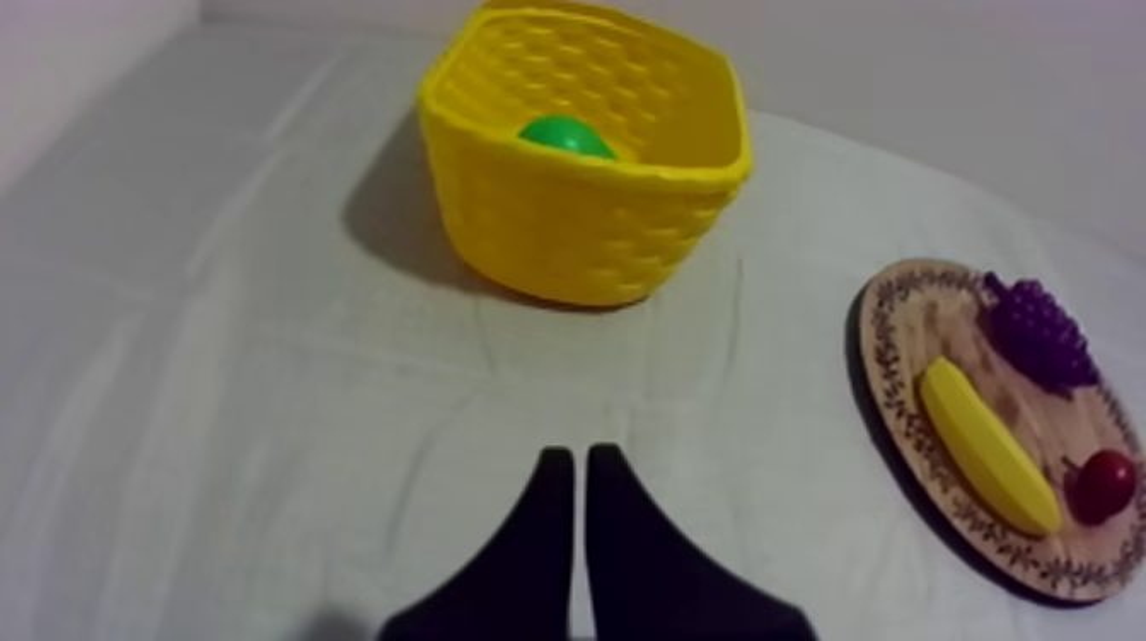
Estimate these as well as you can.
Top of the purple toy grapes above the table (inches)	2.1
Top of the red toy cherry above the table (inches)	2.0
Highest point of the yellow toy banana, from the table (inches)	1.7
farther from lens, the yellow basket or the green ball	green ball
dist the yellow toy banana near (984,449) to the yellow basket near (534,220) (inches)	12.1
